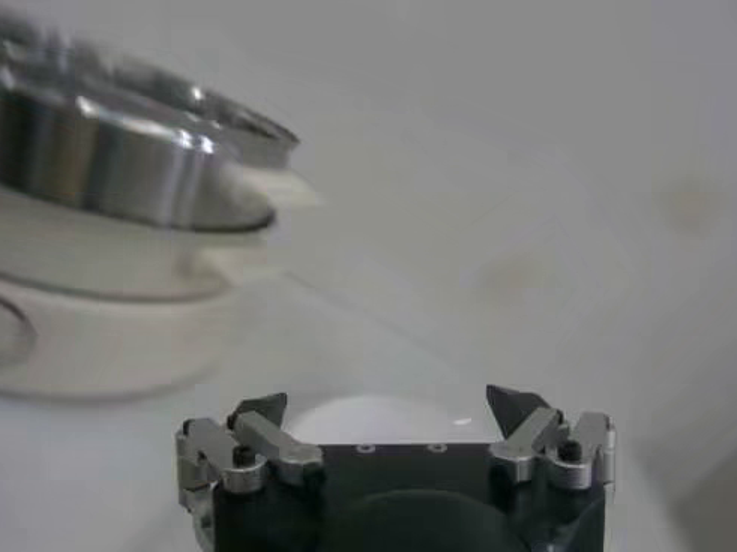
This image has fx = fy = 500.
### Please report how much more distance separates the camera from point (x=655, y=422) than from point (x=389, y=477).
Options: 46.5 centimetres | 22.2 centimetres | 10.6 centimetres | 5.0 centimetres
46.5 centimetres

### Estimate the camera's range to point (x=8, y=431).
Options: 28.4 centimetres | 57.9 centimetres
28.4 centimetres

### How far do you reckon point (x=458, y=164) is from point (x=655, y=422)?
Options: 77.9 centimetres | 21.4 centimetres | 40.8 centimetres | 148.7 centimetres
40.8 centimetres

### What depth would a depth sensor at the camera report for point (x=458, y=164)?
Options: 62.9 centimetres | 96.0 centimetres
62.9 centimetres

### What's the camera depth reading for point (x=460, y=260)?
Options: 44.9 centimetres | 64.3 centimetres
64.3 centimetres

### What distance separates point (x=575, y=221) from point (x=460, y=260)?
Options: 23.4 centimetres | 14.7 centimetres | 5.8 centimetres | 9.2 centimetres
14.7 centimetres

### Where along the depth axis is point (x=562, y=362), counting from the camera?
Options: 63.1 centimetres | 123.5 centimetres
63.1 centimetres

